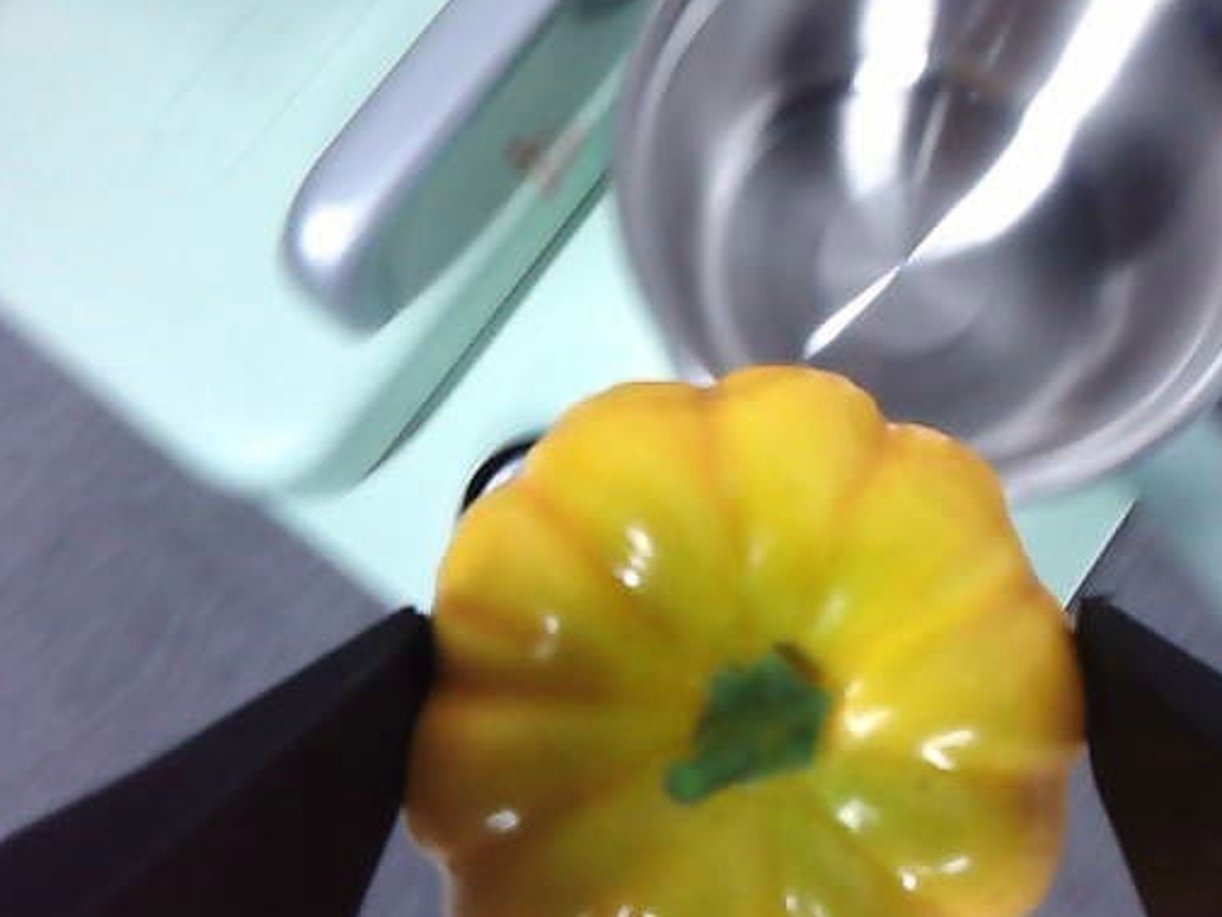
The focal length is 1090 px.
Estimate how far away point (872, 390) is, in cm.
32.2
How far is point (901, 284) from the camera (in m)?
0.333
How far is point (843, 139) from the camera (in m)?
0.325
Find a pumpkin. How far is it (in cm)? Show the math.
Pixel: (746, 627)
Opposite edges: (441, 664), (1075, 664)
Size in pixels = 1075 - 441 = 634 px
Actual size ≈ 6.3 cm
Distance from the camera = focal length × actual size / size in pixels = 1090 × 6.3 / 634 = 10.8 cm
